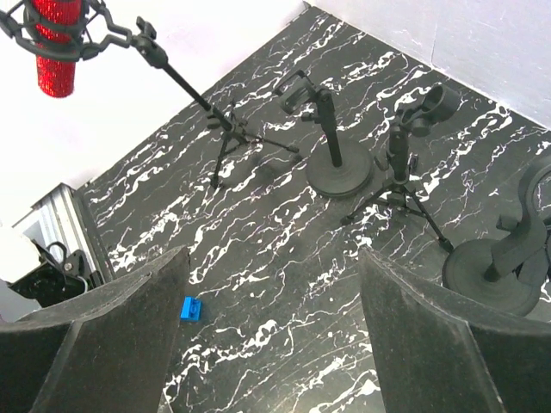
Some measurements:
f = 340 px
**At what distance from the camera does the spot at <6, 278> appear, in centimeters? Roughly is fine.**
50 centimeters

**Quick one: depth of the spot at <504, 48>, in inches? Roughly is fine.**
19 inches

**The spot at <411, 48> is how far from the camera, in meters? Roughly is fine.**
0.64 meters

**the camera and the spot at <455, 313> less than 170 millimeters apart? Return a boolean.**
true

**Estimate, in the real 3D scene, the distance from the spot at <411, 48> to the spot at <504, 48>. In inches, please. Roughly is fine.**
7 inches

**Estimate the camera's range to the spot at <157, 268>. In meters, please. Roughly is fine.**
0.11 meters

